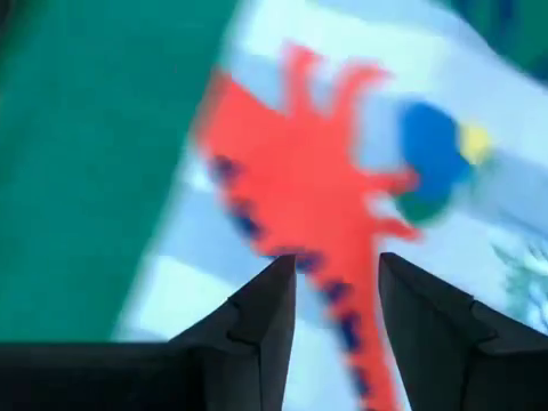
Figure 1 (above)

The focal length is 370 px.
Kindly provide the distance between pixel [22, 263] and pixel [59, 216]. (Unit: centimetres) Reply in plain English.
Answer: roughly 3.3 centimetres
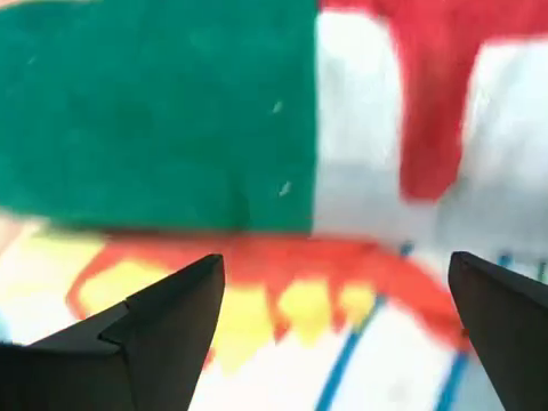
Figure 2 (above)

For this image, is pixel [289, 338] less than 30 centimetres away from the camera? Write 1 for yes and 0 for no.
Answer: 1
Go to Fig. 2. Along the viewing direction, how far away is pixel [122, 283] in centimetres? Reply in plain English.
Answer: It's about 22.3 centimetres away.
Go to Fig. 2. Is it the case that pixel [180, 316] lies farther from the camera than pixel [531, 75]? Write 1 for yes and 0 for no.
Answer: 0
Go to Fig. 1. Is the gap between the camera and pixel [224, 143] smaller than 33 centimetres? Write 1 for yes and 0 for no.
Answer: 1
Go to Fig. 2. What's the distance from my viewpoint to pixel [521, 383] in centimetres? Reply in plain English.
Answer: It's 7.3 centimetres away.
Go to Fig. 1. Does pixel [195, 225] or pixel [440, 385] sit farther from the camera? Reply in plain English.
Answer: That's pixel [195, 225].
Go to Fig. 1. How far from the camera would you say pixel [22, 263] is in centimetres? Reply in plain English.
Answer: It's 22.0 centimetres away.
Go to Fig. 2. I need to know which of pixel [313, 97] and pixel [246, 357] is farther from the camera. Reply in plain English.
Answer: My answer is pixel [246, 357].
